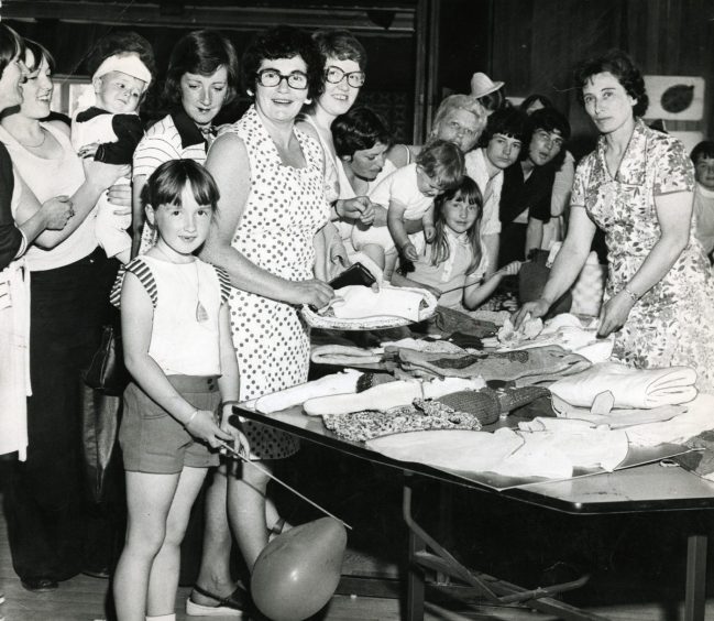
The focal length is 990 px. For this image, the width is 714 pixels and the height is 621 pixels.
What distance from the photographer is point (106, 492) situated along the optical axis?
362 centimetres

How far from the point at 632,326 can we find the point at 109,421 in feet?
6.36

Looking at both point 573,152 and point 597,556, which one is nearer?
point 597,556

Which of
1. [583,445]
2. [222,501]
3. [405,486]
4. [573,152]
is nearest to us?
[583,445]

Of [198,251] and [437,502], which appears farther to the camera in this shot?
[437,502]

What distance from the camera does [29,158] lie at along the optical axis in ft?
12.5

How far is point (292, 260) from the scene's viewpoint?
321 centimetres

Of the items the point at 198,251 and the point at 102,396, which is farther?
the point at 102,396

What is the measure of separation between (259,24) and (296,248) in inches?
129

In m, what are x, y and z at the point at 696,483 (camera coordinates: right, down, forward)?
(0.75, 0.38, 2.20)

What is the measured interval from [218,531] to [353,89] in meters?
1.80

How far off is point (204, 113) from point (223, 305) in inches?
37.0

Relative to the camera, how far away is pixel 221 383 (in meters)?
2.98

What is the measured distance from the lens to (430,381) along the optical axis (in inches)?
113

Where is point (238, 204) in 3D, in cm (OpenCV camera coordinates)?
(-36, -32, 304)

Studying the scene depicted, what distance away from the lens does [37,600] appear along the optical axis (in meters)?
3.73

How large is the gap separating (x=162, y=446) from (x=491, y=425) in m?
0.93

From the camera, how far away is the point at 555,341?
3.29 metres

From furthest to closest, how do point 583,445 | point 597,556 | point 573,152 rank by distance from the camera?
point 573,152
point 597,556
point 583,445

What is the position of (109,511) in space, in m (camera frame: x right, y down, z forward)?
(-0.95, 0.77, 3.83)

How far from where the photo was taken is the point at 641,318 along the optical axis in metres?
3.58

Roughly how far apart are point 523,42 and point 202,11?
196 centimetres

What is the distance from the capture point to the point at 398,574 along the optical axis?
4.08 meters
